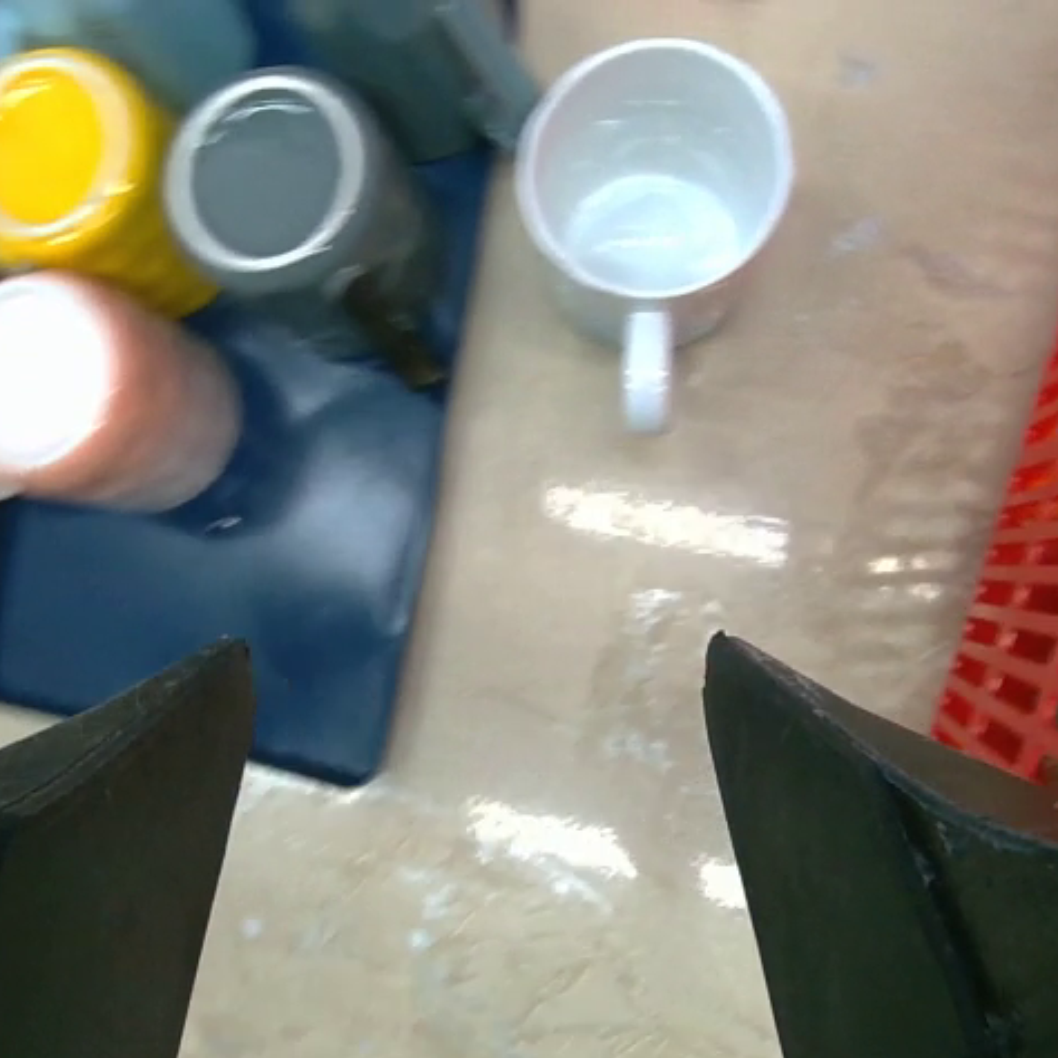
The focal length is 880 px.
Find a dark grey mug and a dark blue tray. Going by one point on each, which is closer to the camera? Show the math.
Dark grey mug: pixel (295, 202), depth ≈ 30.5 cm
Dark blue tray: pixel (300, 559), depth ≈ 39.1 cm
Depths: 30.5 < 39.1
Closer to the camera: dark grey mug
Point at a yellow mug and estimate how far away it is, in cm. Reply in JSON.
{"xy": [56, 143], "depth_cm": 32.5}
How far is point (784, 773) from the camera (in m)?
0.11
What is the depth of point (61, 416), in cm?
31.4
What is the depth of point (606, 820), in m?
0.37
